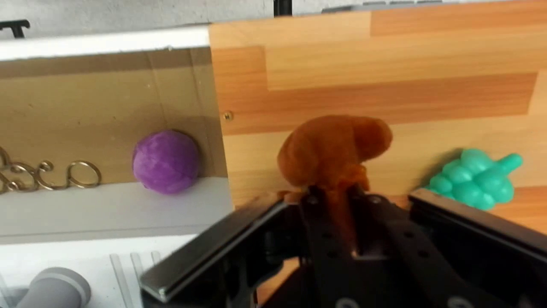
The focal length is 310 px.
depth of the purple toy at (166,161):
11.9in
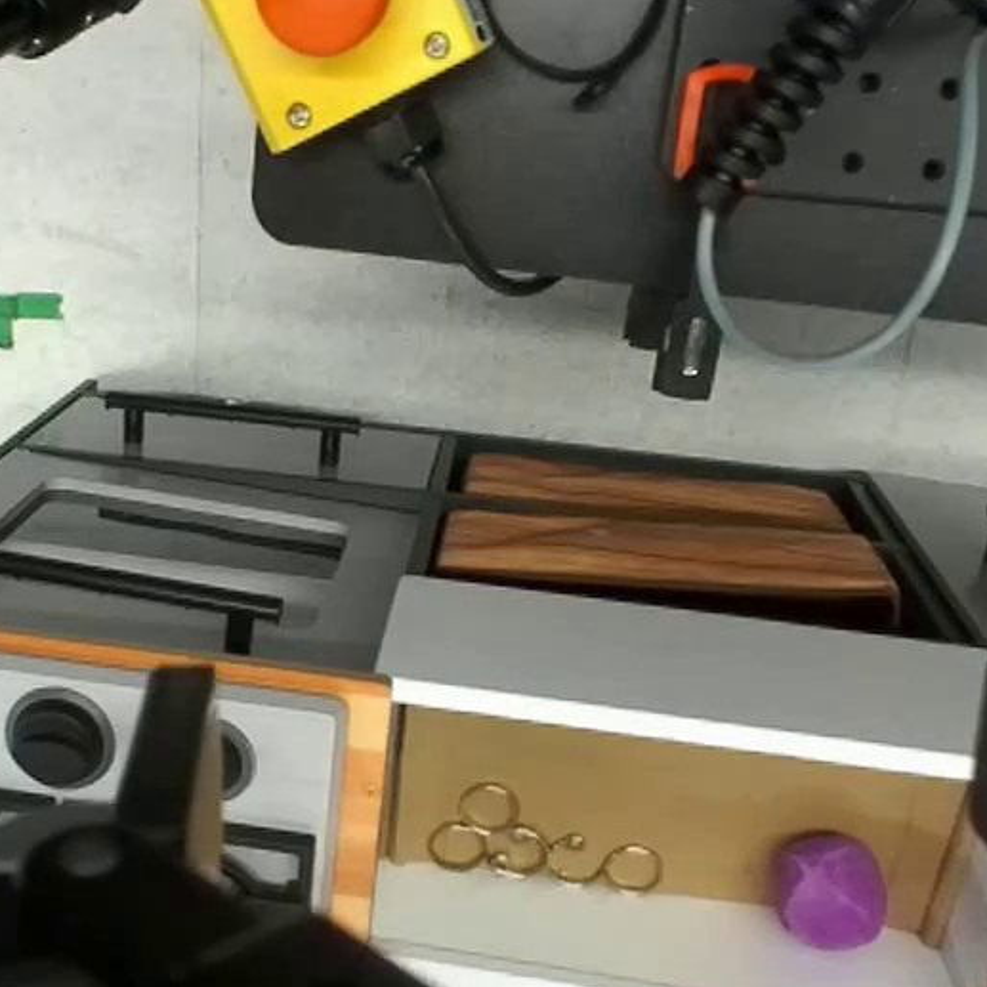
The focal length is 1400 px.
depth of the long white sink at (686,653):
31.4in
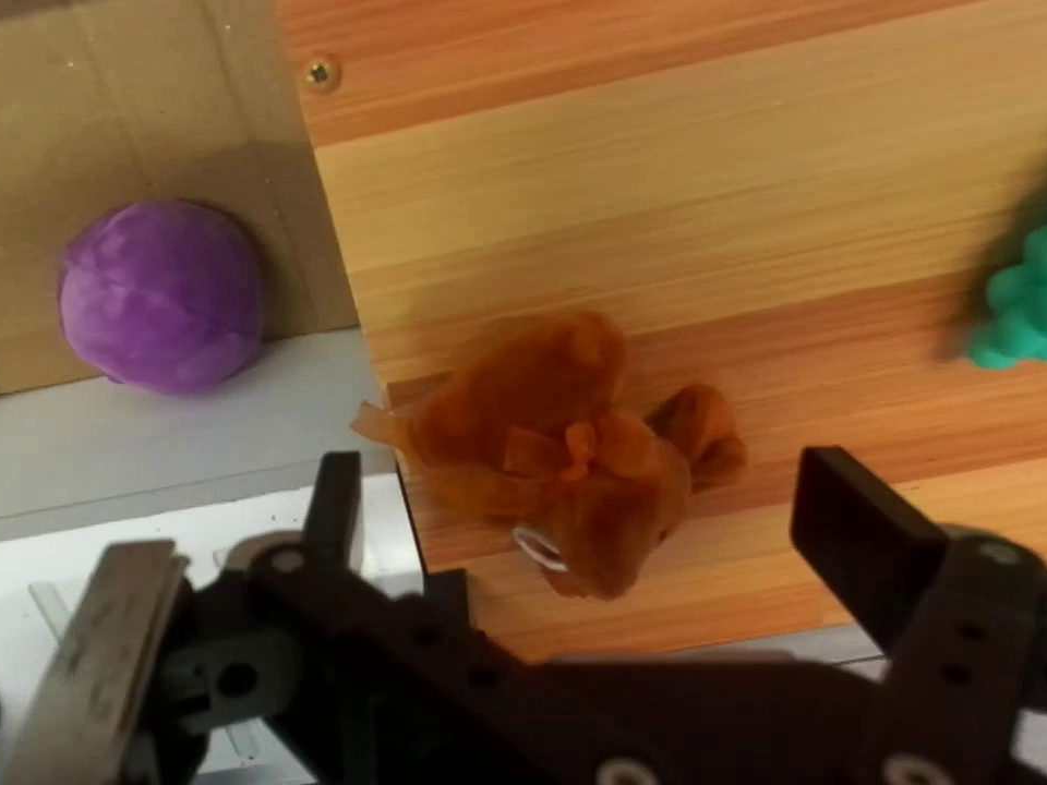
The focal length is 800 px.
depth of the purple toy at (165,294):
9.7in
